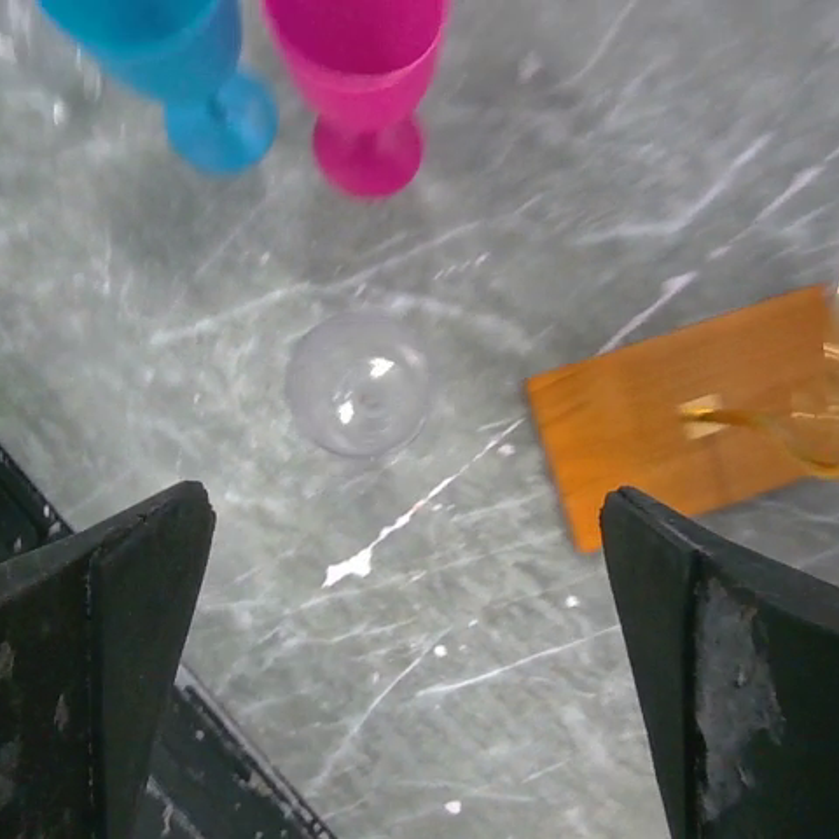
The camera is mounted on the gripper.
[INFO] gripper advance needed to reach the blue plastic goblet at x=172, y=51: 22.9 cm.
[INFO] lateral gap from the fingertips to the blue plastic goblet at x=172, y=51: Left: 11.1 cm.
